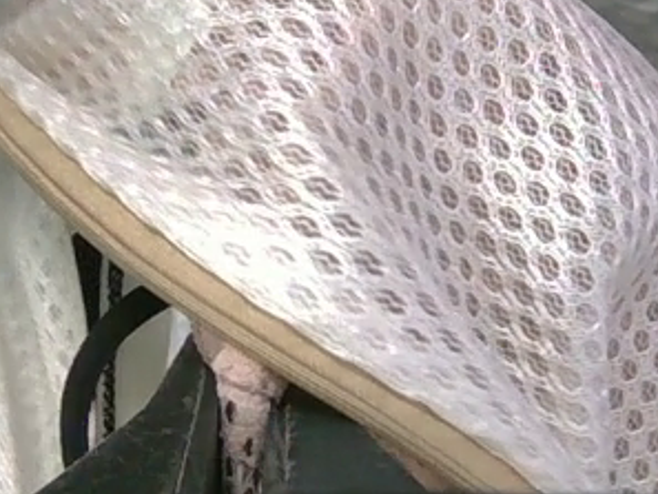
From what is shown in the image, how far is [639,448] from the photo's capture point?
15.1 centimetres

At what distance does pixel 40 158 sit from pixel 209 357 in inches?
1.30

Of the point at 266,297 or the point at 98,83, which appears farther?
the point at 98,83

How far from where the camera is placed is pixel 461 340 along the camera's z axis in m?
0.119

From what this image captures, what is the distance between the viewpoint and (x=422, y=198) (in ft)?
0.425

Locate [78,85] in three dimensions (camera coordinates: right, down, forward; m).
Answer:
(-0.035, -0.022, 0.131)

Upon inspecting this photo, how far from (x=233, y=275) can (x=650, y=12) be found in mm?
195

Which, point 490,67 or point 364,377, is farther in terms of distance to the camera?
point 490,67

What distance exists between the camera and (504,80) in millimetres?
136

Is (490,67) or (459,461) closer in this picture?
(459,461)

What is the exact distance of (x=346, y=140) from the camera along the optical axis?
0.406ft

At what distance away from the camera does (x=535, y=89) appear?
0.138 metres

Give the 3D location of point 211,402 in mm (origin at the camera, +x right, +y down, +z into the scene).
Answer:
(-14, 18, 111)

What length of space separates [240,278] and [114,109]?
1.32 inches

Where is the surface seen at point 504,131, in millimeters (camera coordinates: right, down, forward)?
(24, -16, 135)

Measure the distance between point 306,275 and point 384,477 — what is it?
0.099ft

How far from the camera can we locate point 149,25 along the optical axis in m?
0.129

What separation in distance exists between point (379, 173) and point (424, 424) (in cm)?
3.5

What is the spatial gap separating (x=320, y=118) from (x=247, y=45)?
0.014m

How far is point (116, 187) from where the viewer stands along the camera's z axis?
0.116 metres

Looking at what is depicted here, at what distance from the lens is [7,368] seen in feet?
0.641
